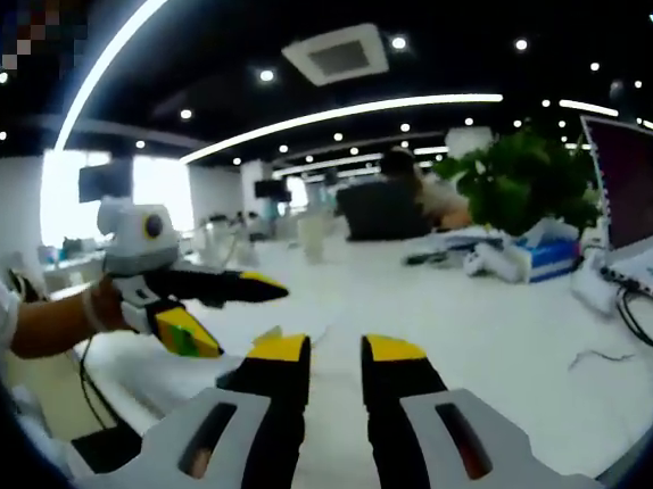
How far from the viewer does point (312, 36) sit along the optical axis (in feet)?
5.876

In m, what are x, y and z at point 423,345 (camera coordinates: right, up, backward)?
(0.101, -0.108, -0.225)

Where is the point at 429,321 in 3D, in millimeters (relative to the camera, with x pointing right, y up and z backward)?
(127, -98, -271)

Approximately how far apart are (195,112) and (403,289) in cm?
450.8

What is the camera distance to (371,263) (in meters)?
0.614

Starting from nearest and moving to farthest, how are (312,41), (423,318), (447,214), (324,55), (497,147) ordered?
1. (423,318)
2. (497,147)
3. (447,214)
4. (312,41)
5. (324,55)

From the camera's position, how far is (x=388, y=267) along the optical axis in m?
0.549

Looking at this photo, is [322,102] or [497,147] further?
[322,102]

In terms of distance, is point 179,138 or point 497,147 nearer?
point 497,147

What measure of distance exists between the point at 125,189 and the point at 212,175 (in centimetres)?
251.5

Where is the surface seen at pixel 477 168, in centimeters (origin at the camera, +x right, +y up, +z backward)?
(30.7, 14.9, -40.6)

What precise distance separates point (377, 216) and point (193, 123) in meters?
4.550

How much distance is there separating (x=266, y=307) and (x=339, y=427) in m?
0.278

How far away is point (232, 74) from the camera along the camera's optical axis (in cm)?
252.4

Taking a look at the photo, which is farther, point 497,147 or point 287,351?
point 497,147

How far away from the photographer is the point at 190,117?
3490 millimetres

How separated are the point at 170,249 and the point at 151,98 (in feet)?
13.297

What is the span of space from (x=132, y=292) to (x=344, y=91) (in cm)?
433.1

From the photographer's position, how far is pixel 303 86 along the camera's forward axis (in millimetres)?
3254

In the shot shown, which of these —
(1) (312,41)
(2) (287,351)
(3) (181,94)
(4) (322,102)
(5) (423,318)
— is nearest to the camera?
(2) (287,351)

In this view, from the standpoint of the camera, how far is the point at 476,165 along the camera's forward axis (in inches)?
16.16

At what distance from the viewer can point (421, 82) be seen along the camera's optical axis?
124.58 inches

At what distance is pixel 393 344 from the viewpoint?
99mm
